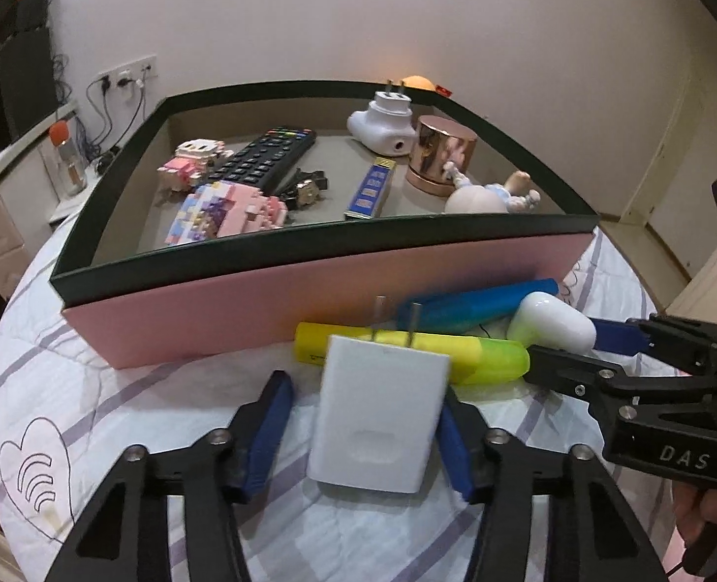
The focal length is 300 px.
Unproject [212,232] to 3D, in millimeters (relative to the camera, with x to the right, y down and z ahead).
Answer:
(-66, -27, 124)

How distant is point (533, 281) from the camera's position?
0.502ft

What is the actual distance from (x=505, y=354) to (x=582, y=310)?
0.106 meters

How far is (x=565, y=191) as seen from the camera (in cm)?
16.8

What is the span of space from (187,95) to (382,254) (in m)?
0.256

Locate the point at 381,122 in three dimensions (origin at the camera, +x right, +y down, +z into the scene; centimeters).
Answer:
(2.0, -14.6, 23.3)

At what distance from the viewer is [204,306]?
0.097 meters

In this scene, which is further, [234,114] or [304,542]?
[234,114]

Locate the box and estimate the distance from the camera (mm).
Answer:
[324,291], 111 mm

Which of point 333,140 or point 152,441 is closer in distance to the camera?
point 152,441

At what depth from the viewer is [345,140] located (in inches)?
10.57

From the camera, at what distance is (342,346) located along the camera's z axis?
9.3 centimetres

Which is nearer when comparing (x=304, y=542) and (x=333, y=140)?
(x=304, y=542)

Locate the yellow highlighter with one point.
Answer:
(448, 352)

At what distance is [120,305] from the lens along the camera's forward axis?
0.082 meters

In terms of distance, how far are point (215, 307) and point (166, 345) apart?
0.032m

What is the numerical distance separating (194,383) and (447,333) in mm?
113

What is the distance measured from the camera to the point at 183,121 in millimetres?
219

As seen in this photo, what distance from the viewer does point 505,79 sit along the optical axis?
100.9 cm

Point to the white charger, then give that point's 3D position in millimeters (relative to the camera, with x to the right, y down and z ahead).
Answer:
[378, 414], at (6, 39, 91)
